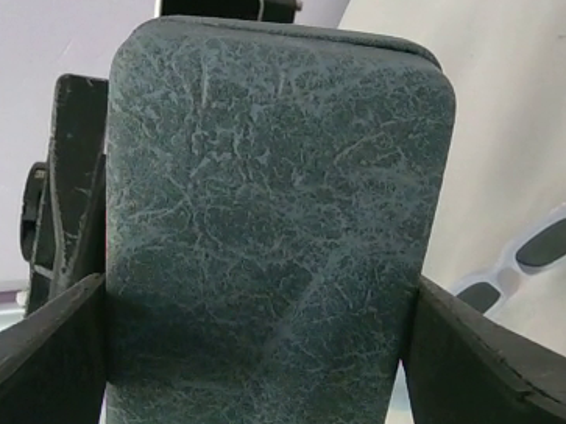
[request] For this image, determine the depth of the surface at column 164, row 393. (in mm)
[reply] 124 millimetres
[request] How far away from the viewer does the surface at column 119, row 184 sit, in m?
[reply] 0.110 metres
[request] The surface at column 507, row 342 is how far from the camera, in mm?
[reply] 96 millimetres
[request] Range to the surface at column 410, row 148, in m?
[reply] 0.108 metres
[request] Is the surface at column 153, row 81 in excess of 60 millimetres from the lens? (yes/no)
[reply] yes
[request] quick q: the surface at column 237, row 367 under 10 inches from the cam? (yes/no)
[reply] yes
